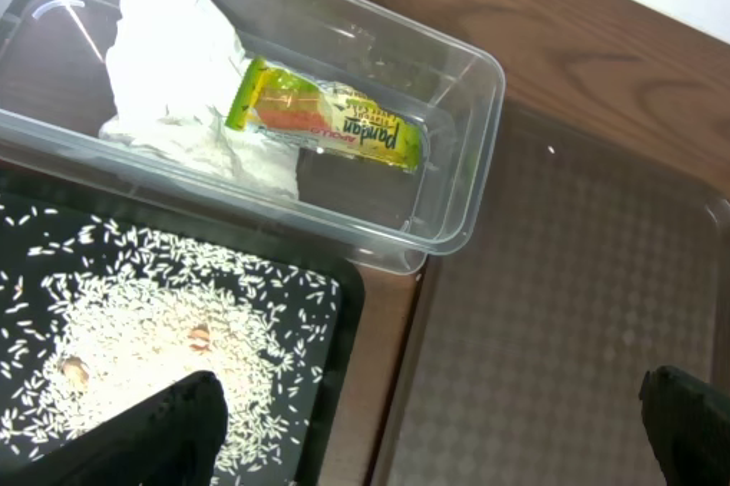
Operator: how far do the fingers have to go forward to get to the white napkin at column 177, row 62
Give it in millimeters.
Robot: Approximately 245 mm.
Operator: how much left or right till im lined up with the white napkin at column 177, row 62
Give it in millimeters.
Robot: About 164 mm left, I think.
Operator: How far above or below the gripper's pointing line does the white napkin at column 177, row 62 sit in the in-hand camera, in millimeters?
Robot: Offset is 38 mm up.
